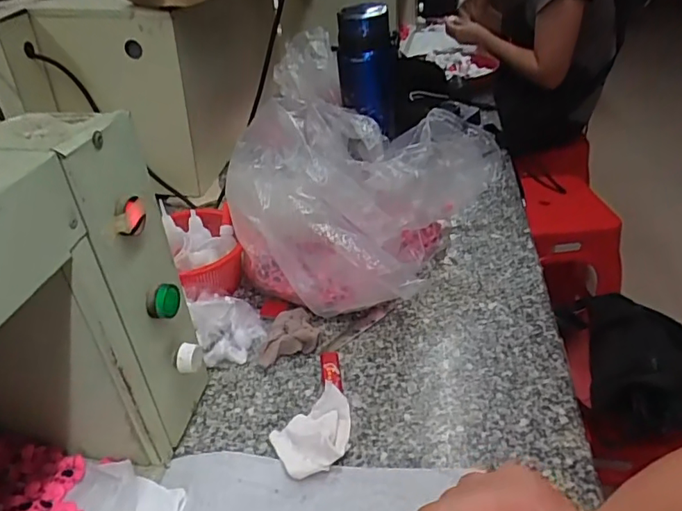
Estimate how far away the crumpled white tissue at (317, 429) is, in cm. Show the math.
Opposite edges: (283, 464), (349, 405)
Real size ≈ 8.0 cm
Size in pixels = √((349 − 283)² + (464 − 405)²) = 89 px
Focal length ≈ 530 px
Distance = focal length × real size ÷ size in pixels = 530 × 8.0 ÷ 89 = 47.6 cm
